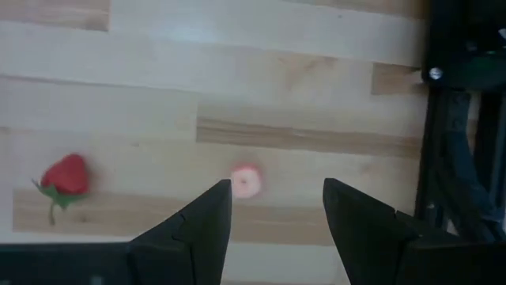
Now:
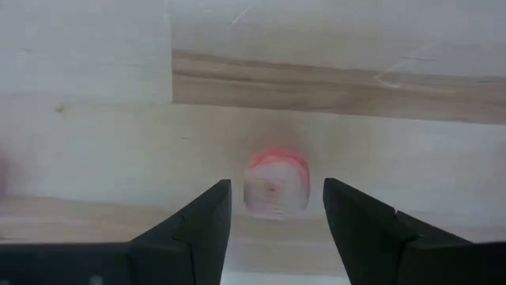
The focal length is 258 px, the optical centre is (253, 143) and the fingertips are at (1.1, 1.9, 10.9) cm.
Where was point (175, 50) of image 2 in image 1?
[200, 116]
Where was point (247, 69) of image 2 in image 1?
[233, 126]
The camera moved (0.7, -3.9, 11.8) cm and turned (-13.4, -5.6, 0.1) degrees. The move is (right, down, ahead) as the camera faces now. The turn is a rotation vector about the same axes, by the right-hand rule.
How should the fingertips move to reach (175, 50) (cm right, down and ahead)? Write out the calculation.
In image 1: (200, 116)
Lens distortion: small
With the camera's turn undone = (200, 116) rotated by (13.4, 5.6, -0.1) degrees = (224, 53)
Parallax in x = 224 - 175 = 49 px
Pixels from centre = 224 - 253 = -29 px
Depth = (focal length * move right - pixels from centre * move ahead) / parallax = (258 * 0.7 - (-29) * 11.8) / 49 = (180.6 - (-342.2)) / 49 = 522.8 / 49 = 10.7 cm
Right of the camera = (x - centre x) * depth / focal length = (175 - 253) * 10.7 / 258 = -3.2 cm
Down from the camera = (y - centre y) * depth / focal length = (50 - 143) * 10.7 / 258 = -3.9 cm
Offset = (right, down, depth) - fingertips = (-3.2, -3.9, 10.7) - (1.1, 1.9, 10.9) = (-4.3, -5.8, -0.2) cm
Between the fingers? no
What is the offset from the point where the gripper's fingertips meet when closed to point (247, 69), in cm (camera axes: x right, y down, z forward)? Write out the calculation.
In image 1: (233, 126)
Lens distortion: small, but the shift is too small to rely on once the turn is undone
Estimated depth: about 10.7 cm
Right of the camera = (x - centre x) * depth / focal length = (247 - 253) * 10.7 / 258 = -0.2 cm
Down from the camera = (y - centre y) * depth / focal length = (69 - 143) * 10.7 / 258 = -3.1 cm
Offset = (right, down, depth) - fingertips = (-0.2, -3.1, 10.7) - (1.1, 1.9, 10.9) = (-1.3, -5.0, -0.2) cm
Between the fingers? no
